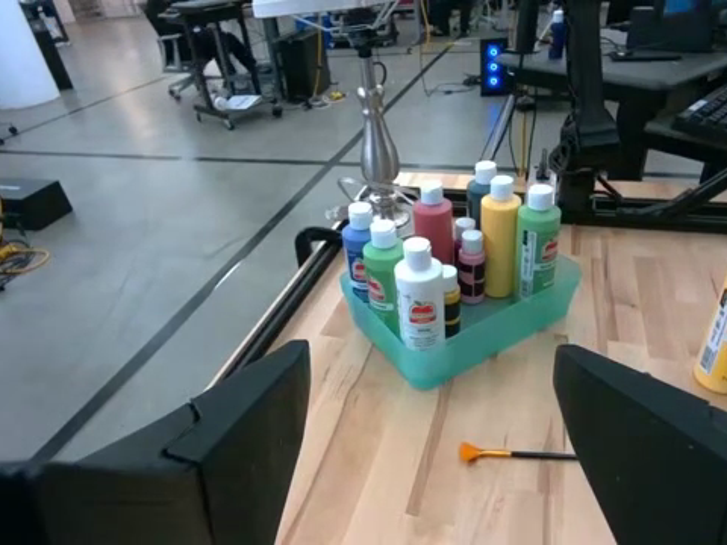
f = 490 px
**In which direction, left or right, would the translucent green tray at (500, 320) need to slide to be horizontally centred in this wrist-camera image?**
left

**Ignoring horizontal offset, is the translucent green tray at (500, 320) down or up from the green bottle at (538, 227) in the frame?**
down

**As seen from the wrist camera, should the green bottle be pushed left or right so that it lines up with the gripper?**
left

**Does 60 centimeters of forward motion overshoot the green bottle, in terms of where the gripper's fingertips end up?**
yes

